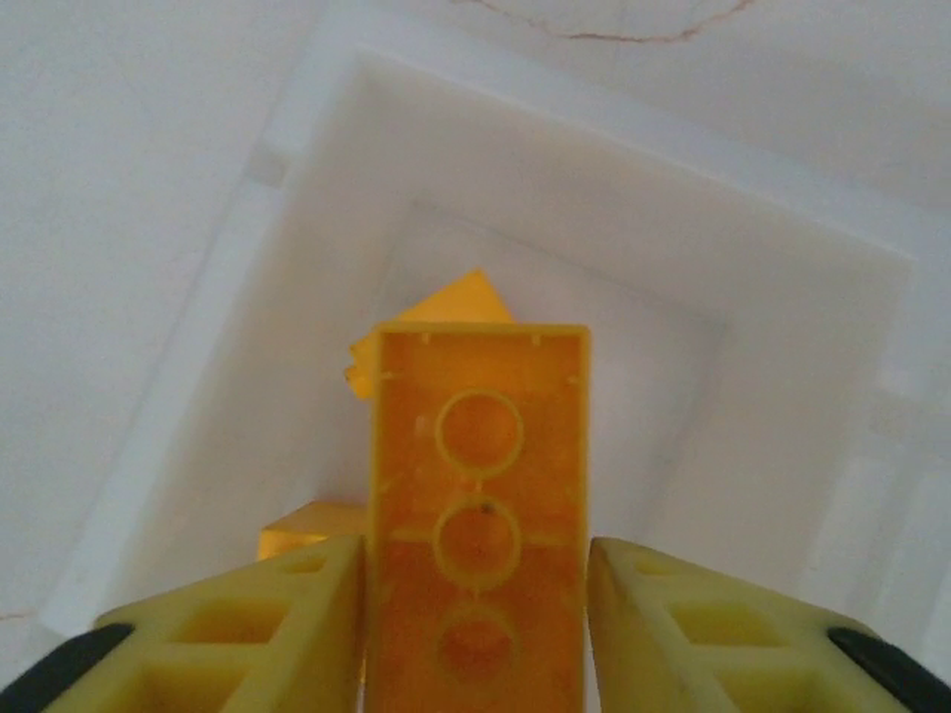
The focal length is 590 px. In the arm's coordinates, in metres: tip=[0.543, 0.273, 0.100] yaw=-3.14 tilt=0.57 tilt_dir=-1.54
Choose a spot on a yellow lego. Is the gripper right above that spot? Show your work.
Yellow lego: pixel (477, 545)
Spot straight below the gripper: (481, 565)
Gap right in the picture ≈ 0.000 m
Gap up in the picture ≈ 0.005 m
Picture right, in the arm's axes = (cos(yaw), sin(yaw)) = (cos(-3.14), sin(-3.14)) = (-1.000, -0.002)
Picture up, in the arm's axes = (-sin(yaw), cos(yaw)) = (0.002, -1.000)
Move = gap right × picture right + gap up × picture up = 0.000 × (-1.000, -0.002) + 0.005 × (0.002, -1.000) = (0.000, -0.005) m
New position = tip + move = (0.543, 0.273) + (0.000, -0.005) = (0.543, 0.268) m
Length of the move = √(0.000² + (-0.005)²) = 0.005 m
Lined up (within 0.02 m)? 0.005 < 0.02, so yes
